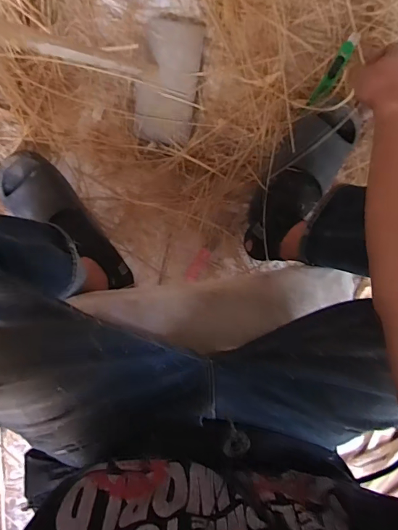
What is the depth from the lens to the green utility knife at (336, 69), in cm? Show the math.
Edges: (357, 33), (313, 105)
Actual size across the line of sight ~ 15.2 cm
Apparent size = sqrt((357 - 313)**2 + (105 - 33)**2) = 84 px
Focal length ~ 420 px
Distance = focal length * actual size / apparent size = 420 * 15.2 / 84 = 76.0 cm
